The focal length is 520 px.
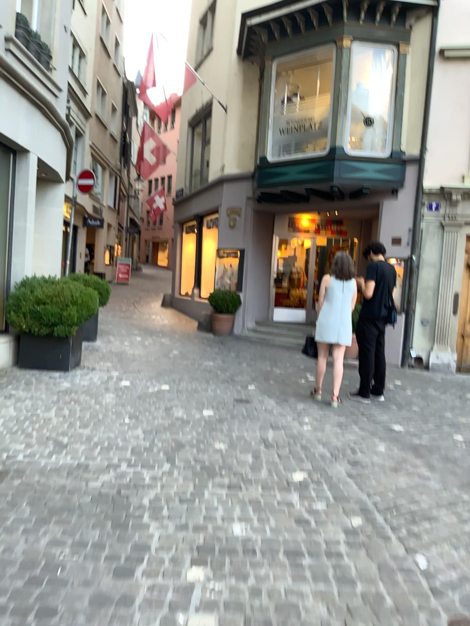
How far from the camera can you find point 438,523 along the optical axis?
296 centimetres

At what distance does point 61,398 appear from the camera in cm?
483

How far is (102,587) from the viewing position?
2.15 m

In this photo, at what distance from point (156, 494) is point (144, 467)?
422 mm

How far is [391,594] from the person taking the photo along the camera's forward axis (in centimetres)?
225

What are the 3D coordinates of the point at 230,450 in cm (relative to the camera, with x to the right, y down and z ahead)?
(-3, 108, 394)

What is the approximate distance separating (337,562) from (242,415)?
2422mm

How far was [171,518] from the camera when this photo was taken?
2783 mm

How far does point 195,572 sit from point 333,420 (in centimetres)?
286

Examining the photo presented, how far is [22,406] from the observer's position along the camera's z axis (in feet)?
14.8

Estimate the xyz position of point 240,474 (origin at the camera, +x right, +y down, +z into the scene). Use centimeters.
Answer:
(4, 112, 348)

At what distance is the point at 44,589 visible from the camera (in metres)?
2.11

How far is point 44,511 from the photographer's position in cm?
275

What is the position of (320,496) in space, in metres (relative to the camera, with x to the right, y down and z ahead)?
(0.53, 1.17, 3.22)

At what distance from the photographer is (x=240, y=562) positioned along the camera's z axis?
7.92 feet
